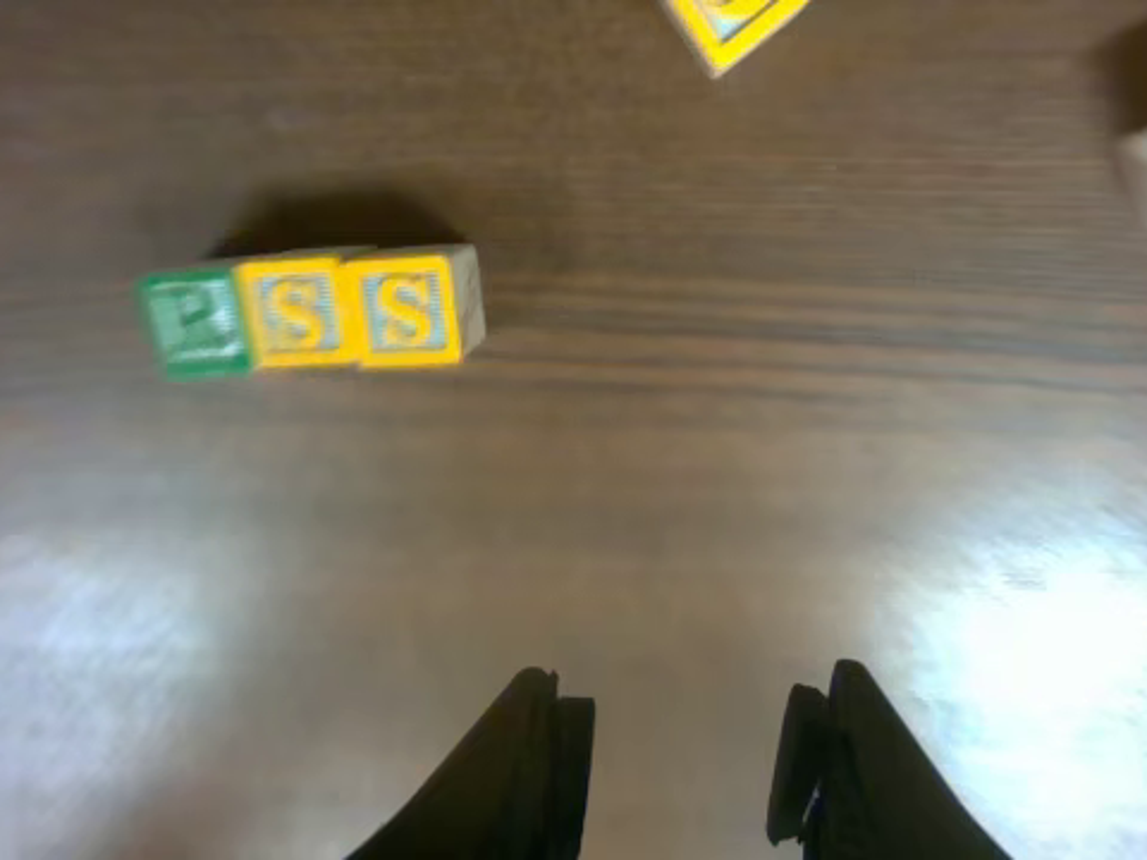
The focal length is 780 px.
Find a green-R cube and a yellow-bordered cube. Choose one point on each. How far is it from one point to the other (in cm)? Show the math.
Green-R cube: pixel (192, 302), depth ~ 21.9 cm
Yellow-bordered cube: pixel (297, 297), depth ~ 21.6 cm
Gap across the image ~ 3.1 cm
Depth gap = 21.9 - 21.6 = 0.3 cm
Straight-line distance = sqrt(gap across the image**2 + depth gap**2) = sqrt(3.1**2 + 0.3**2) = 3.1 cm
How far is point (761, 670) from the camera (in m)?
0.288
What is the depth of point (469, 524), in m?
0.273
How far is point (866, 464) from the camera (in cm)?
25.7
